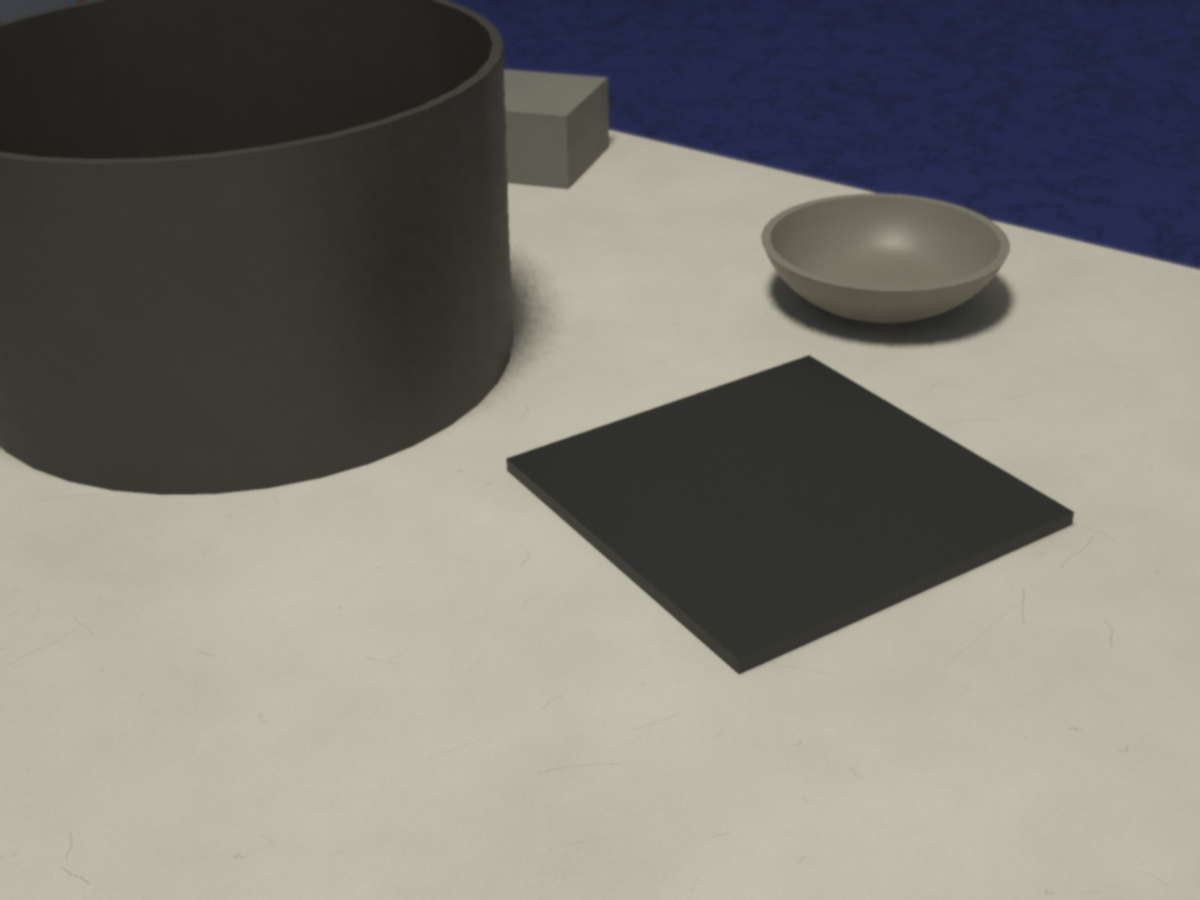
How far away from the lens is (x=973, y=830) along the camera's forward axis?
0.30m

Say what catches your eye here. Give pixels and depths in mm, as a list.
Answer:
- bowl (884, 254): 525 mm

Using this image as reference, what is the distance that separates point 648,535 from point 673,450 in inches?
1.65

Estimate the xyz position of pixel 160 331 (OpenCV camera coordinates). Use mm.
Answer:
(-111, -30, 387)

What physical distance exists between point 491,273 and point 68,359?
0.12 meters

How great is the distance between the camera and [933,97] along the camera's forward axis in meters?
3.33

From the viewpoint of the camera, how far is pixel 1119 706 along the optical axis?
33.0 cm

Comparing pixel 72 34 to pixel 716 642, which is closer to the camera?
pixel 716 642

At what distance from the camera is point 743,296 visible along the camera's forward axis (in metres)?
0.51

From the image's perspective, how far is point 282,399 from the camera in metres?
0.40

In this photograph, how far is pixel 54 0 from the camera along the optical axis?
11.769 ft

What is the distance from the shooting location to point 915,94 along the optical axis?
10.987ft

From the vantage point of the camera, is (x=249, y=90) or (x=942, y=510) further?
(x=249, y=90)

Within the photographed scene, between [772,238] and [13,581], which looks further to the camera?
[772,238]

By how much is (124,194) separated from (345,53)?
0.16m

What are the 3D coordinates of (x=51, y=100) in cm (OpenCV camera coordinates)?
(-17.6, -11.2, 49.2)

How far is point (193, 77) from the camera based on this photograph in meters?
0.52

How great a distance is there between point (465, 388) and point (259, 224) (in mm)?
89
